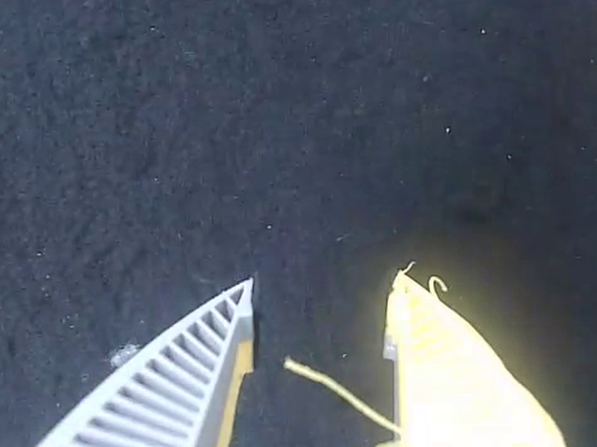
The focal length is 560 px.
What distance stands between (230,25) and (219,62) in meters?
0.017

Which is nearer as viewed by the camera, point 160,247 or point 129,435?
point 129,435

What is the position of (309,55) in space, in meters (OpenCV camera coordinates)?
(0.004, -0.070, 0.232)

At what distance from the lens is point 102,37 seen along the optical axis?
0.234 meters

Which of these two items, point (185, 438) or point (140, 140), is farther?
point (140, 140)

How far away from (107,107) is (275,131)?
69 millimetres

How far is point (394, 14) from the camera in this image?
234 millimetres

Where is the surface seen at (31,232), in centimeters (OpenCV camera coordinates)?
(-10.3, 0.3, 22.3)

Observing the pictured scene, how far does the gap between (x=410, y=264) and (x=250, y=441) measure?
0.293 ft

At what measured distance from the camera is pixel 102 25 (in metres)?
0.235

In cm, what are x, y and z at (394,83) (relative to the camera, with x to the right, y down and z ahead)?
(3.9, -5.7, 22.9)

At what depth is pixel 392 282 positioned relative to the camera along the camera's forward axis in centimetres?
21.6

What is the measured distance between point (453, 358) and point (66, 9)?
8.47 inches

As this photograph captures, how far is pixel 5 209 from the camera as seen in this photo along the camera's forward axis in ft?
0.735

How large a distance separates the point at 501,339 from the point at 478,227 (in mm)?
44

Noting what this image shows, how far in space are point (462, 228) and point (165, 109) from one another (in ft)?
0.421

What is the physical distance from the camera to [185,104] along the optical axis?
0.753ft

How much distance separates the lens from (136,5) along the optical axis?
236 mm

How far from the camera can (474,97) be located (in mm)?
227

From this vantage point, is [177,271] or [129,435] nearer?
[129,435]

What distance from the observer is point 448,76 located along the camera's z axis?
22.9cm
